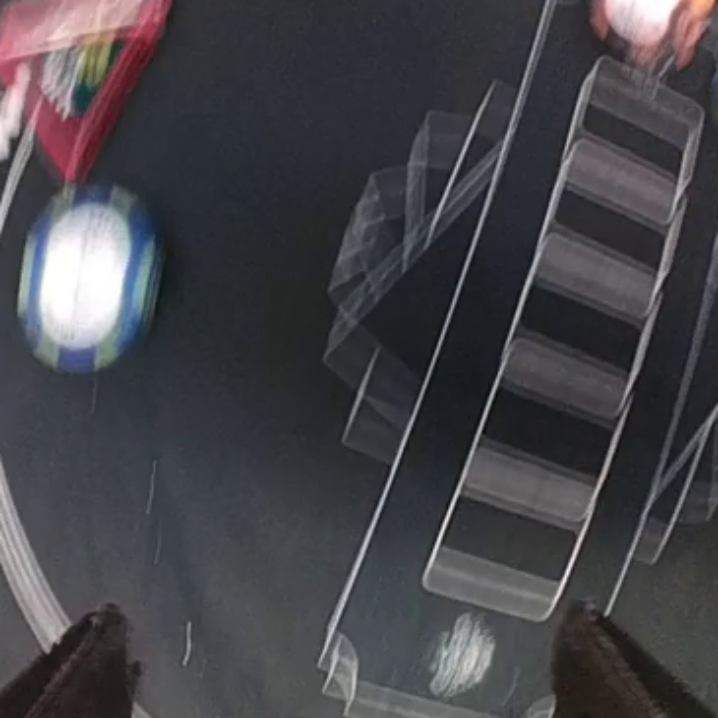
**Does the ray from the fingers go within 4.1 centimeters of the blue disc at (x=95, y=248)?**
No.

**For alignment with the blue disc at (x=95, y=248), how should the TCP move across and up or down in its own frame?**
Left: 7.2 centimeters and up: 2.4 centimeters.

